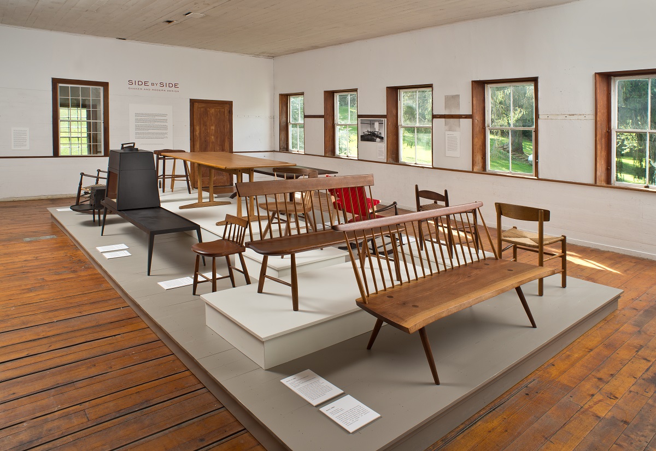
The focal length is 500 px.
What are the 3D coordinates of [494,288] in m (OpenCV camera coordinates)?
(1.07, 0.40, 3.21)

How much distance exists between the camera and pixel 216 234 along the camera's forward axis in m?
5.59

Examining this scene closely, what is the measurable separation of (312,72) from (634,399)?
953 centimetres

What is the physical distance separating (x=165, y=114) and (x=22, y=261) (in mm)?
5923

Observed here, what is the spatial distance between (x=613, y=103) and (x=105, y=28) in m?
8.35

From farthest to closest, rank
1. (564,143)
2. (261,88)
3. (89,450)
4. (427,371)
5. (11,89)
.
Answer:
(261,88) > (11,89) > (564,143) > (427,371) > (89,450)

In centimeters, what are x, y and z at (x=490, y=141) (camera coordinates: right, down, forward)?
(251, -131, 777)

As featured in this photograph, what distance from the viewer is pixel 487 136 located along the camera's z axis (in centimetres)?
777

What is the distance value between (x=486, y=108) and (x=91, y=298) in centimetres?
612

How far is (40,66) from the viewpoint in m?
9.33

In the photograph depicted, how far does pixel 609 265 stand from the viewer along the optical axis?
561cm

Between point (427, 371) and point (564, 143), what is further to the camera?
point (564, 143)

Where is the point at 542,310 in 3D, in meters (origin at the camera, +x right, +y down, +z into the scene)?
(1.66, 0.66, 3.89)

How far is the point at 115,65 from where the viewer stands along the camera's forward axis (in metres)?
10.1

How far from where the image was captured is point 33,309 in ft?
13.9

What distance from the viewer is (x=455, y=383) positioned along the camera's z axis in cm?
281

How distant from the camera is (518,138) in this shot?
7355 millimetres

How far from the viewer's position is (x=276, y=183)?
399 centimetres

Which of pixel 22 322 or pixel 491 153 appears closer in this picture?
pixel 22 322

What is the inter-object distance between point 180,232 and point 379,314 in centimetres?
467

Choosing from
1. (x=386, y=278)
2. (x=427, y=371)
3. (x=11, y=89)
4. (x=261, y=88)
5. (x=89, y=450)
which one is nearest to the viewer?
(x=89, y=450)

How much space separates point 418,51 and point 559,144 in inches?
119

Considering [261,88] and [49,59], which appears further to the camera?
[261,88]
